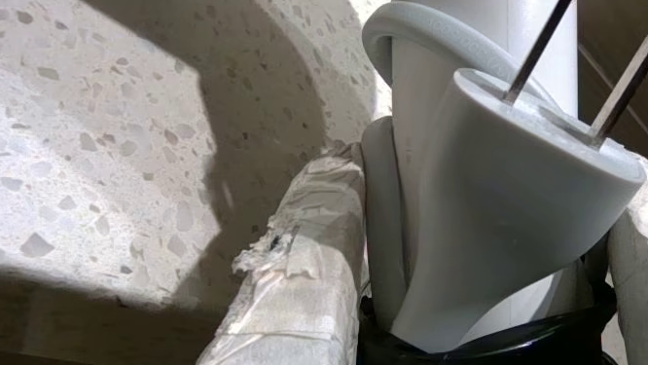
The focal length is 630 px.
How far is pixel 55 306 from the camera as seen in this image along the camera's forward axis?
0.414ft

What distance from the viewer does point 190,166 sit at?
0.522ft

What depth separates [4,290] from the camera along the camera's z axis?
12.0cm

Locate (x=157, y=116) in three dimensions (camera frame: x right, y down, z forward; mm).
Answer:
(-38, -15, 156)

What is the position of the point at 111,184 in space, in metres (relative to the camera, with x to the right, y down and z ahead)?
(-0.043, 0.001, 0.140)

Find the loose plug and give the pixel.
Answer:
[507,210]

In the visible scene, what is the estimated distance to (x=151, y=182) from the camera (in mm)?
148

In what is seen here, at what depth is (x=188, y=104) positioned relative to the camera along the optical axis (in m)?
0.165

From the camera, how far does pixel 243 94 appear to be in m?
0.182

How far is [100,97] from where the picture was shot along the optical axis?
14.5 centimetres

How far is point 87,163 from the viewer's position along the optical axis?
0.137m
